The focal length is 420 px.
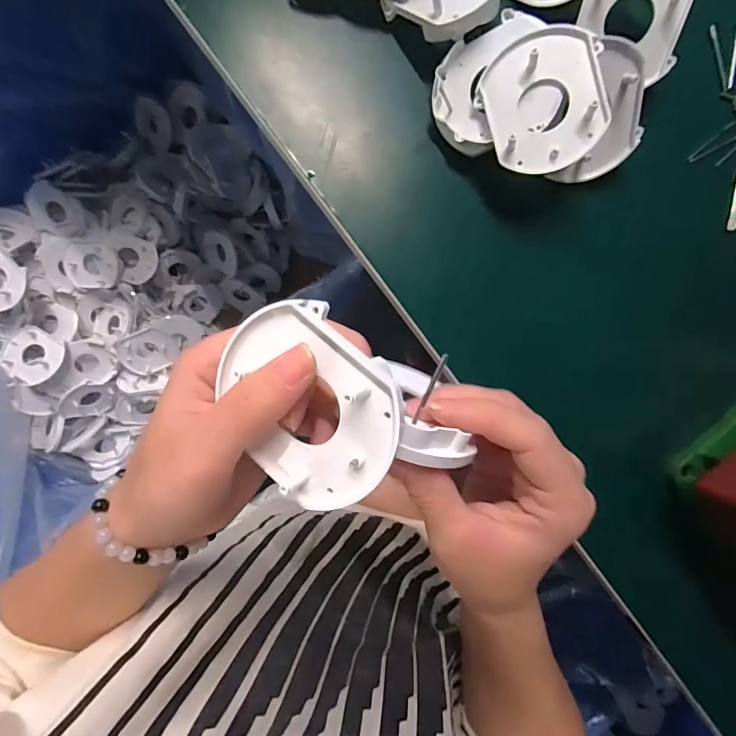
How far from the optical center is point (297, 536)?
11.45 inches

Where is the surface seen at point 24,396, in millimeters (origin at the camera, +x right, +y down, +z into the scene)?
(-406, 33, 501)

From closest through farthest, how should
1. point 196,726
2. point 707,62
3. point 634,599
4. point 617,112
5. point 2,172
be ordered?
point 196,726, point 617,112, point 707,62, point 634,599, point 2,172

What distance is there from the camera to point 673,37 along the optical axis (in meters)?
0.244

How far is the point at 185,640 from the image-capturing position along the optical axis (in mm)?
195

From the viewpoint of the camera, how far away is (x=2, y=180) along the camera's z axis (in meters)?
0.511

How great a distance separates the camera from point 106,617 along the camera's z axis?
21.7cm

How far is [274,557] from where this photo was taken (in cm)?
26.6

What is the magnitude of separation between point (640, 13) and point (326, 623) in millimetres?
418

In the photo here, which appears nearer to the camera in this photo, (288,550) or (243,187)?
(288,550)

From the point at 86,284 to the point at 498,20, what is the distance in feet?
1.738

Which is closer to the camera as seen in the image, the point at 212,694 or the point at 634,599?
the point at 212,694

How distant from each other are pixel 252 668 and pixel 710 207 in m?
0.396

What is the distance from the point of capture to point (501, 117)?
234mm

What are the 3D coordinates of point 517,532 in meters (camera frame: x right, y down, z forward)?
(0.057, 0.063, 0.163)

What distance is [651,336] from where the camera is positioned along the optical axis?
314 mm

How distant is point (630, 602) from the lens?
36.2 cm

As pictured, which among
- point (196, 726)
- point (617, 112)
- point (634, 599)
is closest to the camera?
point (196, 726)

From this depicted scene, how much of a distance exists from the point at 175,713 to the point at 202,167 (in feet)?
1.839

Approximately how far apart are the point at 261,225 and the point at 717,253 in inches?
20.30

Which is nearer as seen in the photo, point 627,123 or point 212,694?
point 212,694

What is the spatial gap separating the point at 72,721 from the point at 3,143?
0.602 meters

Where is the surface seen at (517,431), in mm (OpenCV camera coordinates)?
(53, 22, 150)
